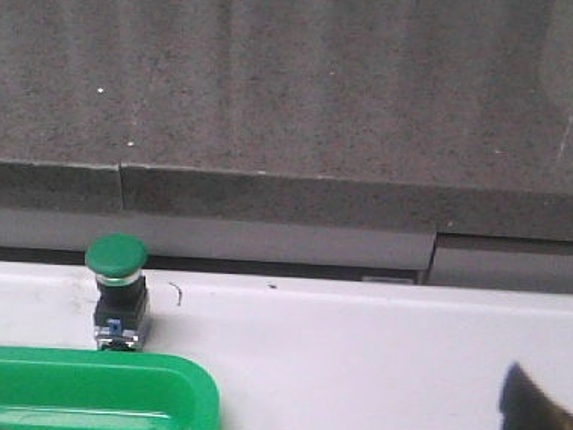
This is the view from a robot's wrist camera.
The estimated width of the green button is 0.037 meters.
